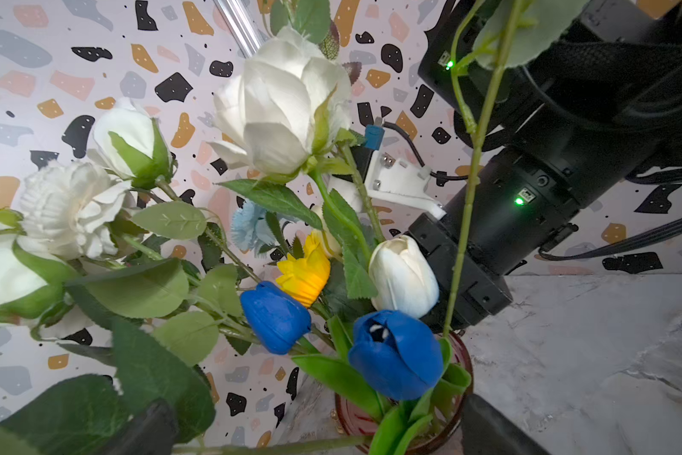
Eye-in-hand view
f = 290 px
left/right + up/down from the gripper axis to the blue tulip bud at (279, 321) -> You'd move 0.023 m to the left and 0.033 m down.
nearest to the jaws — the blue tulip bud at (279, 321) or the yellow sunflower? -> The blue tulip bud is closer.
